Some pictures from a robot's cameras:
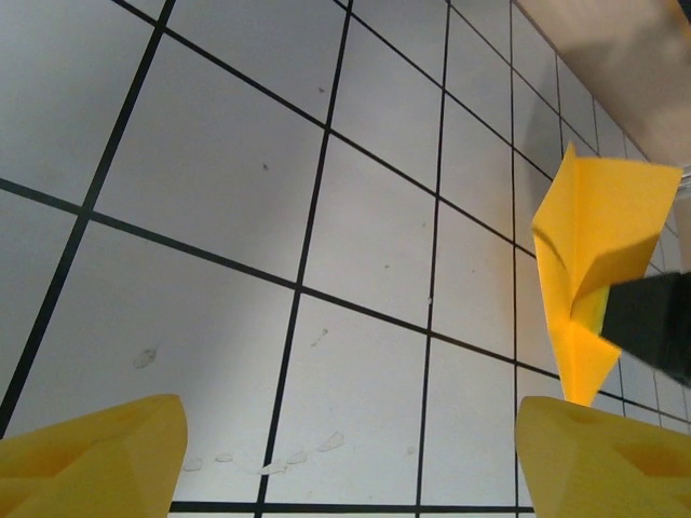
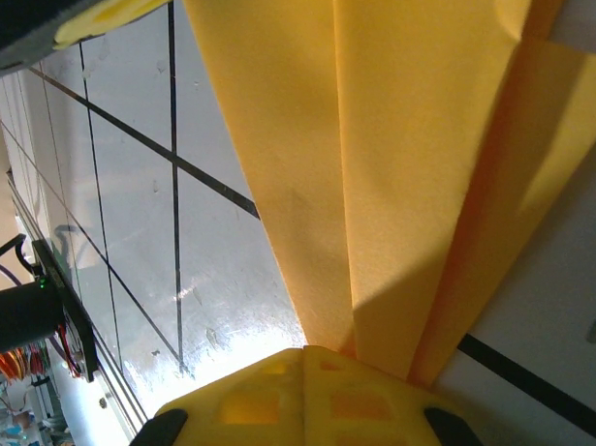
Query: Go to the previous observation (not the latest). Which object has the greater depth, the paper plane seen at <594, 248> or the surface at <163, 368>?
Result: paper plane seen at <594, 248>
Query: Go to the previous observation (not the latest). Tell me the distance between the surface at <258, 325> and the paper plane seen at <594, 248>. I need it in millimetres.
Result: 237
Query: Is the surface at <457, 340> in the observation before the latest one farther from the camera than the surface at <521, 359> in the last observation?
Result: yes
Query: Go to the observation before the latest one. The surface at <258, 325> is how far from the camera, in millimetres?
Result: 200
